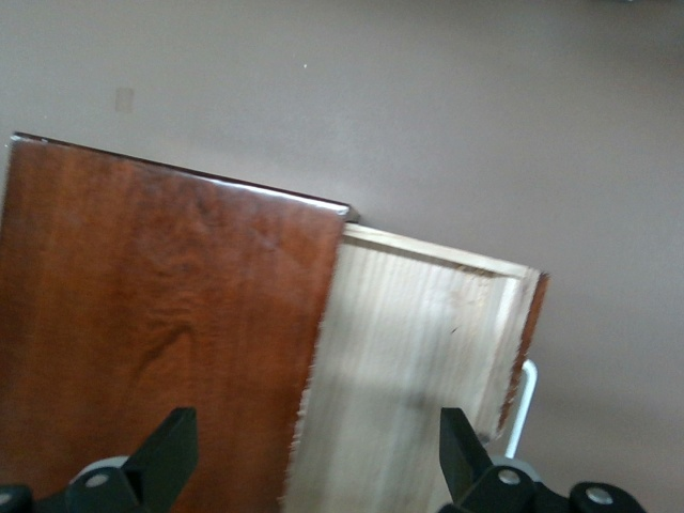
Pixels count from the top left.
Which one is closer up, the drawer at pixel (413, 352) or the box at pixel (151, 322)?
The box.
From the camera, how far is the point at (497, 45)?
About 0.481 m.
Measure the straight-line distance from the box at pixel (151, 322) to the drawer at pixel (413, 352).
About 0.231 m.
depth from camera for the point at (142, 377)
About 0.317 m.
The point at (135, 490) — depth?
About 0.110 m.
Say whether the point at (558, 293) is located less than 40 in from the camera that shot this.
Yes.
